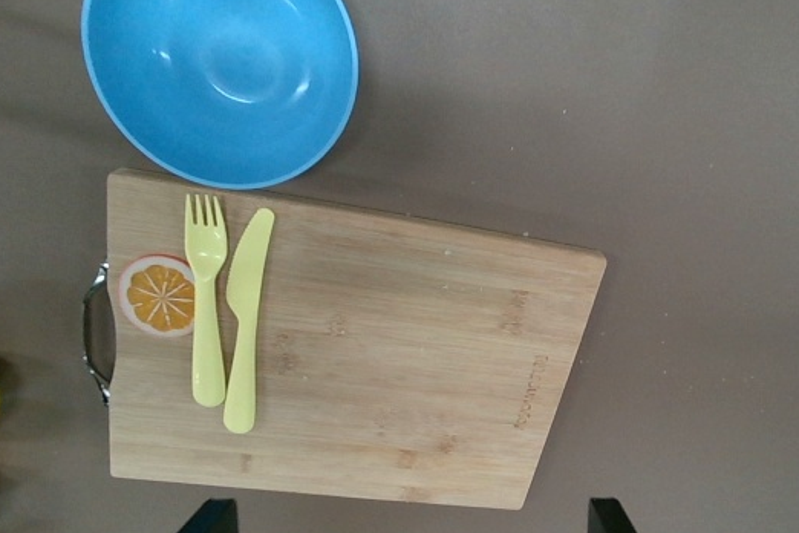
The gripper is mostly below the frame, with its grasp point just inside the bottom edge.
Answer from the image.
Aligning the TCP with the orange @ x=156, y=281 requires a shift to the left.
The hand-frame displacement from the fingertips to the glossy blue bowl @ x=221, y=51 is 12.0cm to the left, 18.0cm up and 18.5cm forward.
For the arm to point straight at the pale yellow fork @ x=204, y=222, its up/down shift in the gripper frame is 8.4cm up.
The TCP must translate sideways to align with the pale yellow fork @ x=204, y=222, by 14.6cm to the left.
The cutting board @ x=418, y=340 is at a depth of 42.9cm.
